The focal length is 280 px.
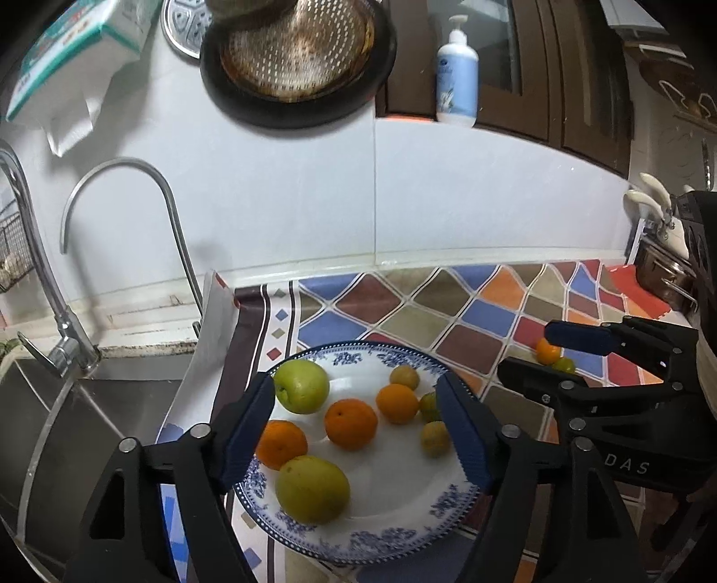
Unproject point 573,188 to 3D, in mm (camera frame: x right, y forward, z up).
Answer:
(409, 361, 219)

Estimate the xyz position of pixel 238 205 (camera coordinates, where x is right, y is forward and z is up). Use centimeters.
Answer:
(-14.9, 31.4, 12.7)

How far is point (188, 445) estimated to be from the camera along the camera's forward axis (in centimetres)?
6.4

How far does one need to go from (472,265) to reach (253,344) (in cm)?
32.9

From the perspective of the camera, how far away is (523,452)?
61 mm

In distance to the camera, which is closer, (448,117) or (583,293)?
(448,117)

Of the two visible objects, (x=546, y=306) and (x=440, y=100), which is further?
(x=546, y=306)

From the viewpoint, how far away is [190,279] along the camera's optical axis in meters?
0.26

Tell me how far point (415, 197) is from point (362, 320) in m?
0.18

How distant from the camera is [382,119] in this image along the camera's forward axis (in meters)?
0.28

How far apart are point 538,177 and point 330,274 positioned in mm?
377

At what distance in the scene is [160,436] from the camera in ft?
0.61

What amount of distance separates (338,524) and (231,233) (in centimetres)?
34.4

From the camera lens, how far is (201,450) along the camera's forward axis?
6.4 cm

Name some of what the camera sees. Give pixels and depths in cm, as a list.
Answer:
- blue-patterned plate [359, 534]: 13.7 cm

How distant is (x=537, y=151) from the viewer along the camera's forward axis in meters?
0.32

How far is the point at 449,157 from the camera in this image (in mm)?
319

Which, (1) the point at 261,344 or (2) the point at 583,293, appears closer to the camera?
(1) the point at 261,344
